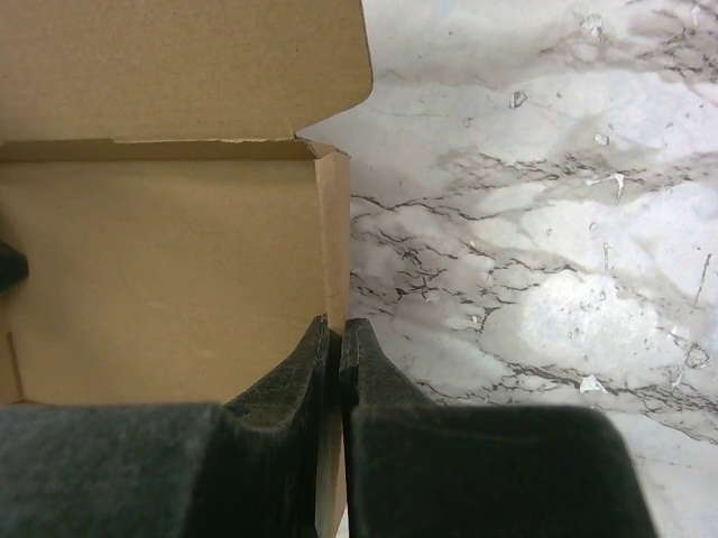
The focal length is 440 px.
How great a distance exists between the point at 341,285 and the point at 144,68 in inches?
3.90

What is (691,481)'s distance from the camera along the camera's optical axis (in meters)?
0.181

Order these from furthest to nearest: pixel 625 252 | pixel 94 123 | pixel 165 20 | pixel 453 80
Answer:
1. pixel 453 80
2. pixel 625 252
3. pixel 94 123
4. pixel 165 20

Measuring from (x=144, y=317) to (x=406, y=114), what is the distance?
6.25 inches

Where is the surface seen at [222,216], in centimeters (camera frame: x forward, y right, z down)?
(18.0, -5.6, -2.2)

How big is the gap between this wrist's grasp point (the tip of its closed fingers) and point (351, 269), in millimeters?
73

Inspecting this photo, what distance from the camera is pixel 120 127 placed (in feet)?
0.521

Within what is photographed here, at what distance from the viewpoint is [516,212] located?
7.99 inches

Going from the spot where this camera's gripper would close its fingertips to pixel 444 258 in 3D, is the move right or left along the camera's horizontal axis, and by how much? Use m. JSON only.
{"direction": "right", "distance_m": 0.046}

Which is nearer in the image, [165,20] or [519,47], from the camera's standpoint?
[165,20]

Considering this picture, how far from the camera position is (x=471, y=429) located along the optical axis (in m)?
0.033

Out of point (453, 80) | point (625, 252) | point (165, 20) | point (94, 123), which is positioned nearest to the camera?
point (165, 20)

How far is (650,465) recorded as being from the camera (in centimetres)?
18.5

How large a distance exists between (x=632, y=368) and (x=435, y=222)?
106 mm

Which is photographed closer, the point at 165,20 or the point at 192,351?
the point at 165,20

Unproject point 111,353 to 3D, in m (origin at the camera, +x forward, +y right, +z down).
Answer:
(0.217, -0.124, 0.041)

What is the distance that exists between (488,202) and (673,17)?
0.112m

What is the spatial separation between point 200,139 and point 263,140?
2.4cm

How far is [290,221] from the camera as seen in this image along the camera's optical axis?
171mm

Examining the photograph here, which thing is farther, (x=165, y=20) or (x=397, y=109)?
(x=397, y=109)

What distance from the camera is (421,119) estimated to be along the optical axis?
215 mm

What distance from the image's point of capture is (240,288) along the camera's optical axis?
0.601ft

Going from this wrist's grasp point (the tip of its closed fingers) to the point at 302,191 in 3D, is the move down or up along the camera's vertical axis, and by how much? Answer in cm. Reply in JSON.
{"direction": "up", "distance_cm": 4.8}

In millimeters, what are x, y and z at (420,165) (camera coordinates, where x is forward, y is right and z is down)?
(214, 29, -51)

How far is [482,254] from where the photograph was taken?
0.205m

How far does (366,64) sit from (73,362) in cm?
20.9

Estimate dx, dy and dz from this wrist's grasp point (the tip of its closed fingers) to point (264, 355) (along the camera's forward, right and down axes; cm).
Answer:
(3.8, -3.4, 1.8)
